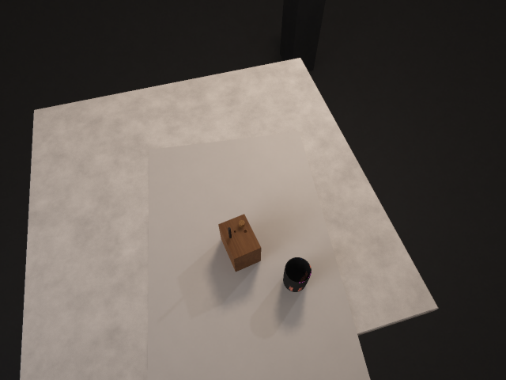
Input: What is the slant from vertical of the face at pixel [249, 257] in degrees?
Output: Roughly 0 deg.
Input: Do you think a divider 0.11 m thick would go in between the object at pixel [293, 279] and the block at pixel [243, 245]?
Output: No.
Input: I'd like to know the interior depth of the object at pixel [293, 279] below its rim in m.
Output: Roughly 0.07 m.
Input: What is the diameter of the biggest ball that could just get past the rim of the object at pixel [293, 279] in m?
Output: Roughly 0.05 m.
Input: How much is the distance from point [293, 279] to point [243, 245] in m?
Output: Roughly 0.14 m.
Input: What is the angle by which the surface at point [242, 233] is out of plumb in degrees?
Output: Roughly 88 deg.
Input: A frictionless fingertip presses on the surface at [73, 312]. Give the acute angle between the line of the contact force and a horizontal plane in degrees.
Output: Roughly 90 deg.
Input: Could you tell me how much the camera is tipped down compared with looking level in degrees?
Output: Roughly 58 deg.
